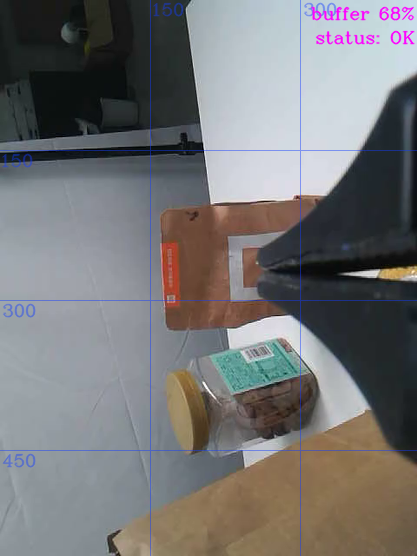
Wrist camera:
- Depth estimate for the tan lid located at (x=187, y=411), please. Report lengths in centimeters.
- About 49 centimetres.
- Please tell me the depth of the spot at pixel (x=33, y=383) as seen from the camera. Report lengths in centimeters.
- About 90 centimetres.
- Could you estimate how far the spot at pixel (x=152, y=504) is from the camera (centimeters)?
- About 100 centimetres.
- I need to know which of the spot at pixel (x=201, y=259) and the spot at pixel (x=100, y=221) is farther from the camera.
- The spot at pixel (x=100, y=221).
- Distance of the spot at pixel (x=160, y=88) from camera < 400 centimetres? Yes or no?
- Yes.
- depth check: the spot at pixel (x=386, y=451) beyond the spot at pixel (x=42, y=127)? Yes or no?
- No.
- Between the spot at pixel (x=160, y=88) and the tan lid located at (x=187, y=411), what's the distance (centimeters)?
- About 307 centimetres.
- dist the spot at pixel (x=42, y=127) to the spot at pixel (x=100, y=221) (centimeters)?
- About 300 centimetres.
